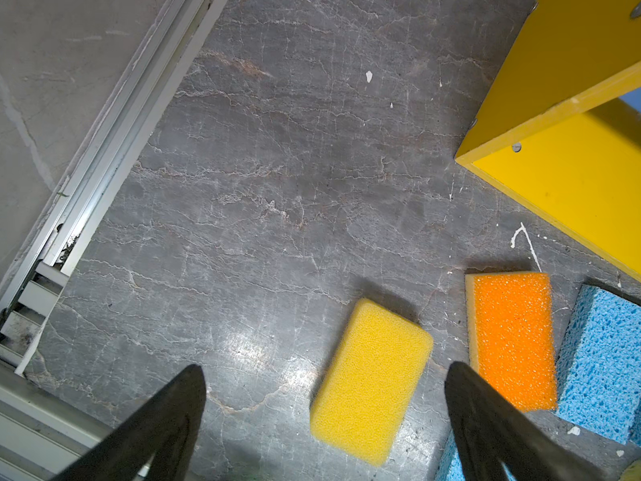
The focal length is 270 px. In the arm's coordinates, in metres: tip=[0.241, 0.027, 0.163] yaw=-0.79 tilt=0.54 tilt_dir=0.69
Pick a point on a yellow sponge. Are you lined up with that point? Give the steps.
Yellow sponge: at (372, 379)
Going straight down, the gripper lands at: (314, 299)
Gap right in the picture ~ 0.049 m
Gap up in the picture ~ -0.060 m
Picture right, in the arm's axes = (cos(yaw), sin(yaw)) = (cos(-0.79), sin(-0.79)) = (0.704, -0.710)
Picture up, in the arm's axes = (-sin(yaw), cos(yaw)) = (0.710, 0.704)
Move = gap right * picture right + gap up * picture up = 0.049 * (0.704, -0.710) + (-0.060) * (0.710, 0.704) = (-0.008, -0.077) m
New position = tip + move = (0.241, 0.027) + (-0.008, -0.077) = (0.233, -0.050) m
Distance to move = sqrt((-0.008)**2 + (-0.077)**2) = 0.077 m
Lined up (within 0.02 m)? 0.077 >= 0.02, so no
